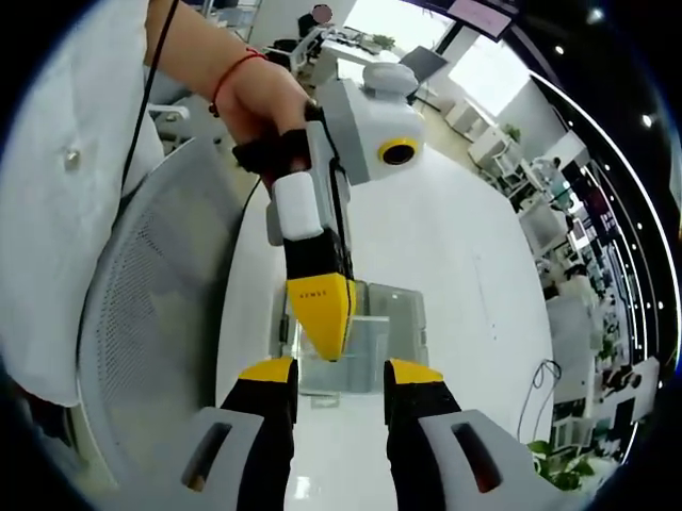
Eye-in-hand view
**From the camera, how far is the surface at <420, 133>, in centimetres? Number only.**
12.2

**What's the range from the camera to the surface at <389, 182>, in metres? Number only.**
0.532

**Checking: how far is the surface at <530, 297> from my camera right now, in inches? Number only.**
25.1

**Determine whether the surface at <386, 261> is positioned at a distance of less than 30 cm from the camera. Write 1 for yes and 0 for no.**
0

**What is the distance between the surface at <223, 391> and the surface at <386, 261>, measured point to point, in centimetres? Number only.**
34.5

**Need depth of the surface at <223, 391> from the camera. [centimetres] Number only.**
22.3

